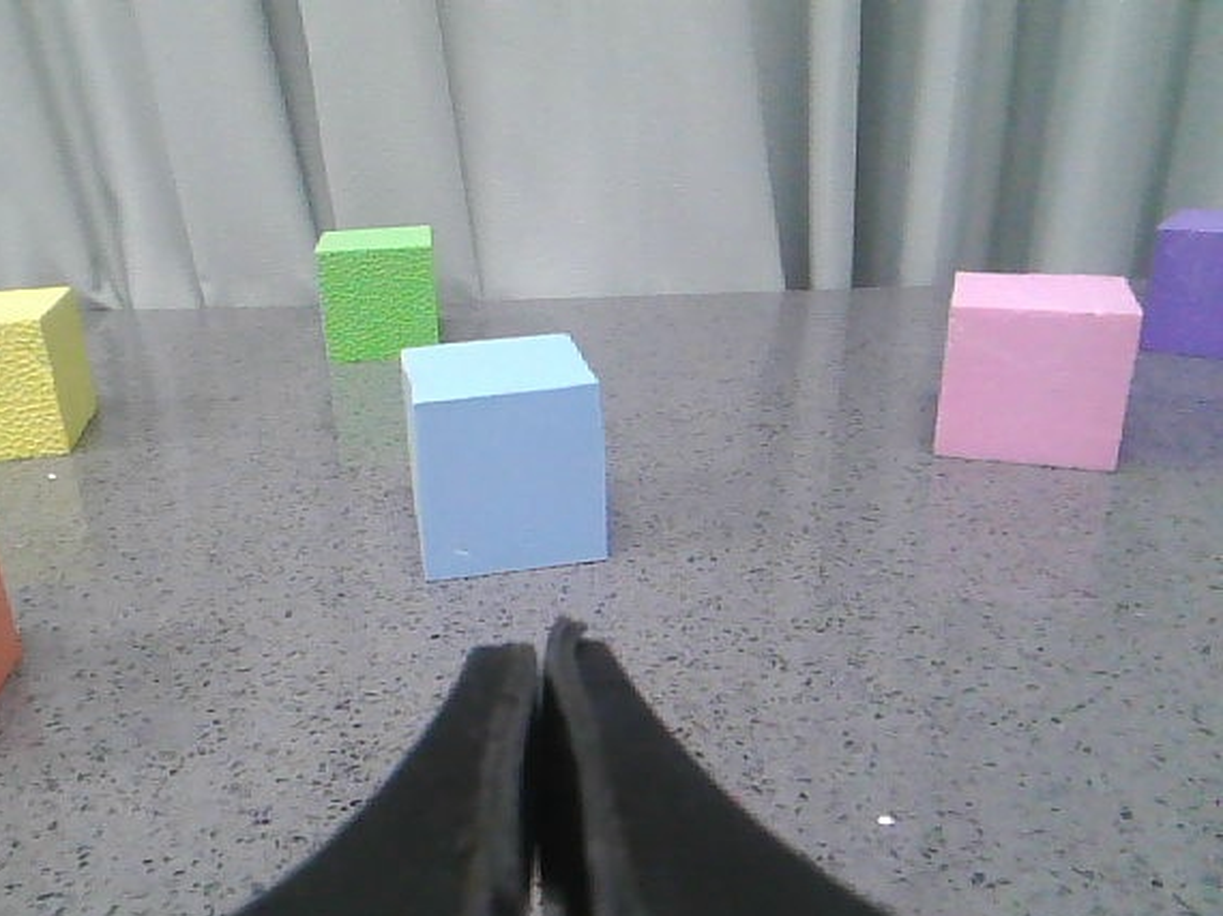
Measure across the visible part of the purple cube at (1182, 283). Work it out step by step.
True size ≈ 6.9 cm
Edge pixels: (1182, 211), (1182, 352)
Size in the image = 352 - 211 = 141 px
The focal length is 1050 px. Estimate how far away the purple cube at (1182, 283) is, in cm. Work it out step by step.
Distance = focal length * true size / size in the image = 1050 * 6.9 / 141 = 51.4 cm
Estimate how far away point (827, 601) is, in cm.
31.2
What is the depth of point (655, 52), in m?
0.628
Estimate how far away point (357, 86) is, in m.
0.628
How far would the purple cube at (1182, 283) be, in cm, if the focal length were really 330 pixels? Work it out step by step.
Distance = focal length * true size / size in the image = 330 * 6.9 / 141 = 16.1 cm
